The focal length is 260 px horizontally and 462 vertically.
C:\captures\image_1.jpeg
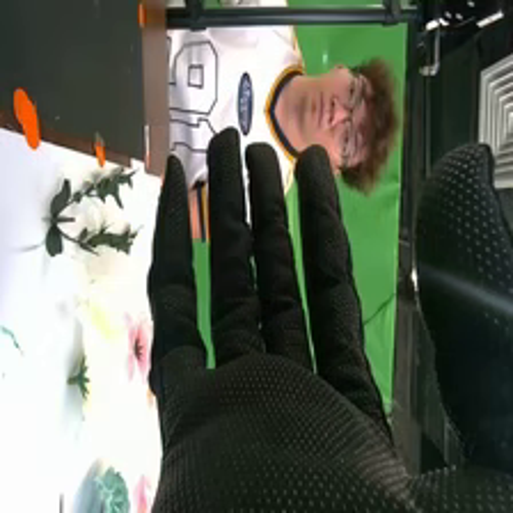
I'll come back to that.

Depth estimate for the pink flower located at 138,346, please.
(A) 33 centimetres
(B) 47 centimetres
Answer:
A
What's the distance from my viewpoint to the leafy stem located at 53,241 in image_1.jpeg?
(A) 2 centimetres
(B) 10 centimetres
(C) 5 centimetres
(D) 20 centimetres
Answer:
D
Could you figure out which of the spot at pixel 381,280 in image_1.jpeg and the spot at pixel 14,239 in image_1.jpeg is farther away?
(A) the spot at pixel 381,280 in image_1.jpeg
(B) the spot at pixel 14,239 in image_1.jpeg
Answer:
A
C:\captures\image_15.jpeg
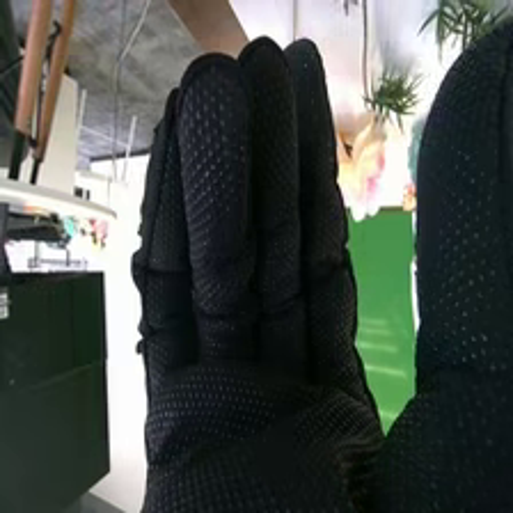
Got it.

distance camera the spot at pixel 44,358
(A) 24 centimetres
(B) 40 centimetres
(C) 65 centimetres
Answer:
C
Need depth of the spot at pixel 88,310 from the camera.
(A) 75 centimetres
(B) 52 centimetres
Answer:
A
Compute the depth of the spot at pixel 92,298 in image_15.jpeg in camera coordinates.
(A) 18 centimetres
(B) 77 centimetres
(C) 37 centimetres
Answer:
B
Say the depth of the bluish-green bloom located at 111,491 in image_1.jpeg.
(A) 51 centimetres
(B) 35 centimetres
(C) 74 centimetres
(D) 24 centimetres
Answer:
D
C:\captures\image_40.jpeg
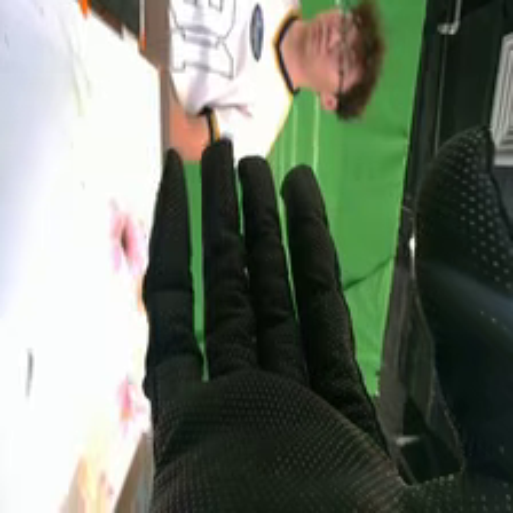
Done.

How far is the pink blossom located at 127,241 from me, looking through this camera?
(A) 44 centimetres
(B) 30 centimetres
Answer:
B
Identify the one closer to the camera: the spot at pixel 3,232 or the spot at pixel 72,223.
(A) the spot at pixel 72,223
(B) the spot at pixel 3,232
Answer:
B
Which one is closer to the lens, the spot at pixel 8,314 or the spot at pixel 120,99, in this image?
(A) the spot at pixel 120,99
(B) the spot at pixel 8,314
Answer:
B
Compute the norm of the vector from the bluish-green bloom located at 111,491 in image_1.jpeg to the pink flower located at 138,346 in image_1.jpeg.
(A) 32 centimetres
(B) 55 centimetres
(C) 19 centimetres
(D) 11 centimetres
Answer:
D
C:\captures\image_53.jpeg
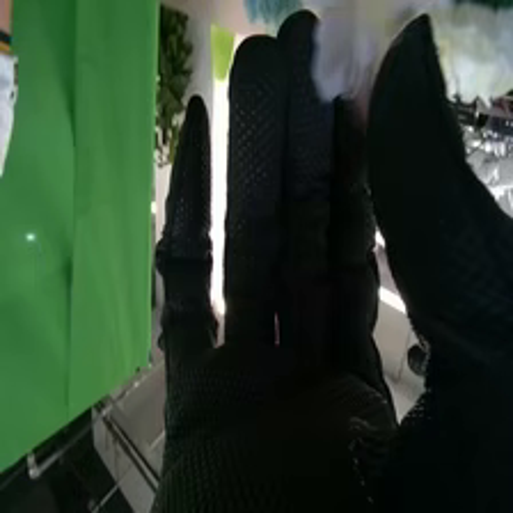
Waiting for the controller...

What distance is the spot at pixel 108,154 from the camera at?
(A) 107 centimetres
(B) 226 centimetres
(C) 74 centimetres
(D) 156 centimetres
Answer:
A
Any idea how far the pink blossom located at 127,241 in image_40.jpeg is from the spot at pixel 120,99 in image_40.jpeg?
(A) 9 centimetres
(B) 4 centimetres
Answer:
A
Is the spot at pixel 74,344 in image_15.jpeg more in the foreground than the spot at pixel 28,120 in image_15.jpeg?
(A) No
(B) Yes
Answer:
A
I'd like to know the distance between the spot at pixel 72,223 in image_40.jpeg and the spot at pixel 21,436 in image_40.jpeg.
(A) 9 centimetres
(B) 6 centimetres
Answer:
A
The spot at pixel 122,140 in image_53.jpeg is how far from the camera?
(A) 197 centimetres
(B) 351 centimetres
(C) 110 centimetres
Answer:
C
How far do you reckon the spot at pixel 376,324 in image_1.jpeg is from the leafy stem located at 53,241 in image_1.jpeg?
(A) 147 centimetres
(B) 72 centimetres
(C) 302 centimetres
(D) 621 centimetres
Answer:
A
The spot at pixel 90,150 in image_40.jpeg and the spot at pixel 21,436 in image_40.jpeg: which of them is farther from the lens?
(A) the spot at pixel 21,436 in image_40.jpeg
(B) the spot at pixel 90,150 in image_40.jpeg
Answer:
B
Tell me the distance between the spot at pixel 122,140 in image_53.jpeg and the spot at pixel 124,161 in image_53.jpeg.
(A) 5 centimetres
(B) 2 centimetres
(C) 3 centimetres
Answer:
A
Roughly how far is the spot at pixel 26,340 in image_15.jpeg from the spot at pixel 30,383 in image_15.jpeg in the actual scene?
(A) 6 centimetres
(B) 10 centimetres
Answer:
A
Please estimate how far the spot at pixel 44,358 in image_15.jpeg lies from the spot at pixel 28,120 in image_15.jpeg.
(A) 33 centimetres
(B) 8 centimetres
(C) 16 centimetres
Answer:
A
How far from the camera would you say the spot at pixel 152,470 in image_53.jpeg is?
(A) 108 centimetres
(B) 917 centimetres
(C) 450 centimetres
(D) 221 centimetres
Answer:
D
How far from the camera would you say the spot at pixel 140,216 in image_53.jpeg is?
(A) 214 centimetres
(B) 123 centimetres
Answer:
B
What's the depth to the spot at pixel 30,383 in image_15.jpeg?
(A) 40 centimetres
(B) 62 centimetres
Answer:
B
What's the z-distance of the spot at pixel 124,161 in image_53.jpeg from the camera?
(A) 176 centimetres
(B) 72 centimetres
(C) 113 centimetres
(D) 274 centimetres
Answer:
C
